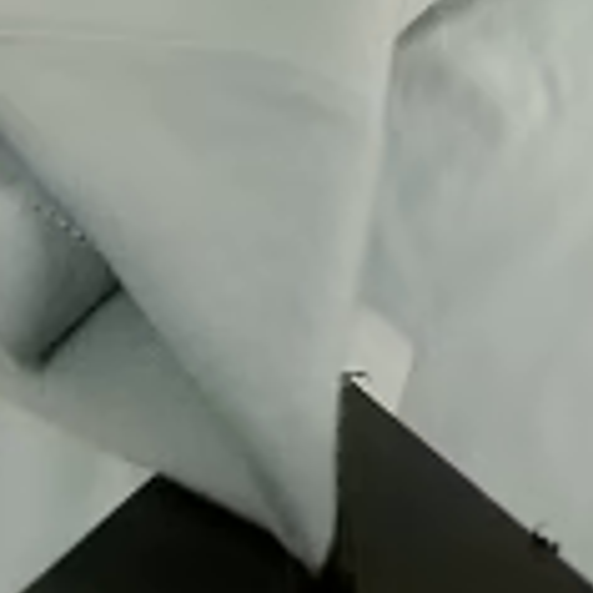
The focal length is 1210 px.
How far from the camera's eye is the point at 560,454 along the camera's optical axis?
40.3cm

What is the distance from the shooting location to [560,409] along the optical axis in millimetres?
400

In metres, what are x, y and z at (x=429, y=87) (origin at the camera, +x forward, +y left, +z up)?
(0.349, -0.039, 0.061)

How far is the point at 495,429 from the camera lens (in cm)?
38.4

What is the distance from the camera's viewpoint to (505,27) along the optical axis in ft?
1.18

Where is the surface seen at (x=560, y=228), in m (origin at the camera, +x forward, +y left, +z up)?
(0.387, -0.085, 0.022)

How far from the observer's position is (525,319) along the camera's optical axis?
38.5cm

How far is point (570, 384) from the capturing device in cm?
40.1

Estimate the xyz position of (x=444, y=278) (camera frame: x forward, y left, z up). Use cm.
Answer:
(36.4, -4.5, 0.5)

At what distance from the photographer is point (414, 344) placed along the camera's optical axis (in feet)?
1.19

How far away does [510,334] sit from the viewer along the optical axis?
1.254 ft

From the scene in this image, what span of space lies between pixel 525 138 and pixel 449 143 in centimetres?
3.1

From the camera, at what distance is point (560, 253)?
1.277ft
